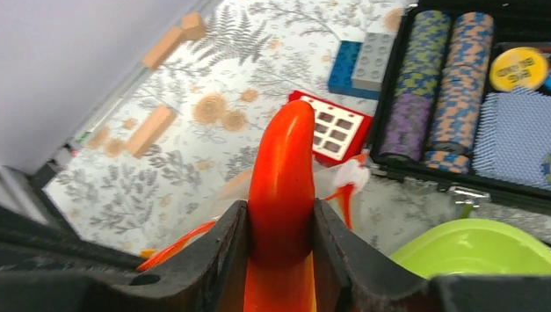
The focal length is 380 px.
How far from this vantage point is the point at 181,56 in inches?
21.48

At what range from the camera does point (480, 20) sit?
0.388 metres

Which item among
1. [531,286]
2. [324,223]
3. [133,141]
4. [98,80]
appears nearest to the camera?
[531,286]

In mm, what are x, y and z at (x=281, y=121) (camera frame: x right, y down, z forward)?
(2, -11, 128)

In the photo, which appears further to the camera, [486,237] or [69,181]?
[69,181]

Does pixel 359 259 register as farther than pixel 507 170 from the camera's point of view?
No

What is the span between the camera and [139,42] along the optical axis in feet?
2.002

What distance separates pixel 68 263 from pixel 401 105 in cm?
32.3

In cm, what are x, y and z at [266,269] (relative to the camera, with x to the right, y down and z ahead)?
(-0.3, 4.1, 13.8)

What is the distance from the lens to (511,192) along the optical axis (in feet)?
1.070

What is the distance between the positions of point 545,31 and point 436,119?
0.155 metres

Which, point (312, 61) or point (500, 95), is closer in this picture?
point (500, 95)

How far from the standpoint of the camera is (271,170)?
4.95 inches

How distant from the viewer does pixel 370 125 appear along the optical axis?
395mm

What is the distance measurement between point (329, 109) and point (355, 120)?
0.105 feet

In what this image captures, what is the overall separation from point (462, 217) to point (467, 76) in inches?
5.44

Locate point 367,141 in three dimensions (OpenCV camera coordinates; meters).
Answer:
(0.093, -0.014, 0.380)

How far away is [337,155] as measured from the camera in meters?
0.386

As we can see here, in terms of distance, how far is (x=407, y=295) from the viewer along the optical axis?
4.1cm

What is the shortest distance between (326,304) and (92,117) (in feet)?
1.890

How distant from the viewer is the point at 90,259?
0.152 metres

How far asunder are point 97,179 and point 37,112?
5.95 inches

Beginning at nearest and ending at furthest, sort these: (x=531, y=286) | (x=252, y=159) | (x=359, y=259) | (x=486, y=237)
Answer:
(x=531, y=286)
(x=359, y=259)
(x=486, y=237)
(x=252, y=159)
